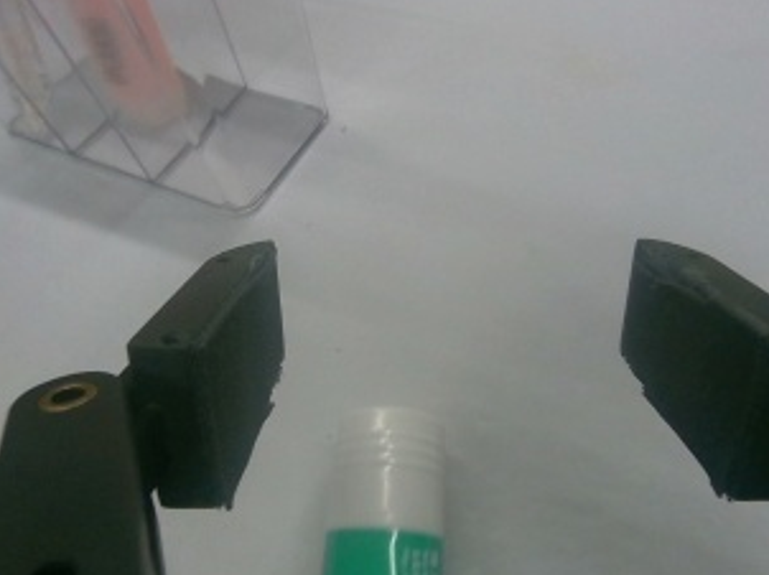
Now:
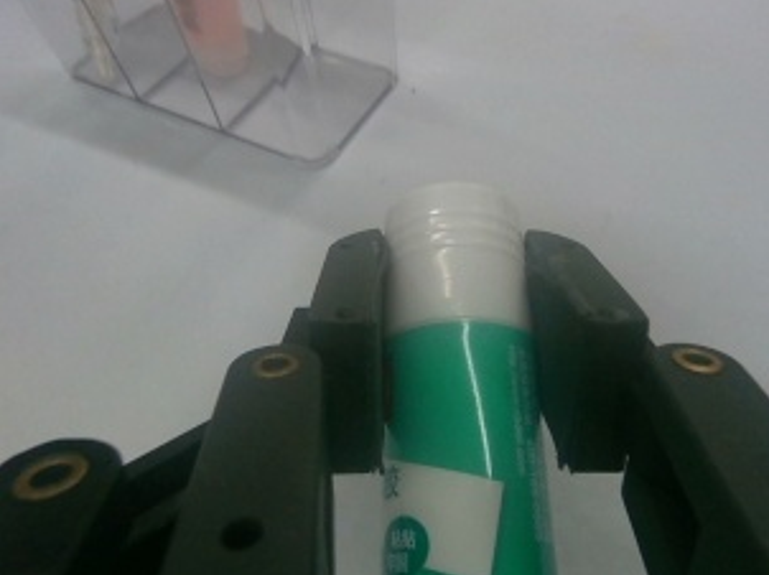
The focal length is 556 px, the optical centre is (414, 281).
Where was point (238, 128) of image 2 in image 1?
[167, 178]
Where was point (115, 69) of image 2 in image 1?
[45, 126]
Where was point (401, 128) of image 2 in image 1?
[330, 169]
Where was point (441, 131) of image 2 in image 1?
[370, 170]
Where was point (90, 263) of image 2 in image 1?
[16, 324]
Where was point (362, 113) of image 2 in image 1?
[291, 156]
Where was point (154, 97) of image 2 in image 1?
[87, 150]
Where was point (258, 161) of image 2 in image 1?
[188, 210]
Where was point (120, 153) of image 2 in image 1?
[53, 209]
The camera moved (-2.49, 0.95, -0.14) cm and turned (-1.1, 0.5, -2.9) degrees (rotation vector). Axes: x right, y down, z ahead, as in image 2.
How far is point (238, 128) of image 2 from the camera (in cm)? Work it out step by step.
In image 1: (167, 178)
Lens distortion: small
With the camera's turn undone = (167, 178) rotated by (1.1, -0.5, 2.9) degrees = (166, 154)
Parallax in x = 166 - 238 = -72 px
Pixels from centre = 166 - 414 = -248 px
Depth = (focal length * move right - pixels from centre * move ahead) / parallax = (556 * (-2.49) - (-248) * (-0.14)) / (-72) = (-1384.44 - 34.72) / (-72) = -1419.16 / (-72) = 19.7 cm
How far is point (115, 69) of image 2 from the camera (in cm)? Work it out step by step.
In image 1: (45, 126)
Lens distortion: small
With the camera's turn undone = (45, 126) rotated by (1.1, -0.5, 2.9) degrees = (44, 95)
Parallax in x = 44 - 115 = -71 px
Pixels from centre = 44 - 414 = -370 px
Depth = (focal length * move right - pixels from centre * move ahead) / parallax = (556 * (-2.49) - (-370) * (-0.14)) / (-71) = (-1384.44 - 51.8) / (-71) = -1436.24 / (-71) = 20.2 cm
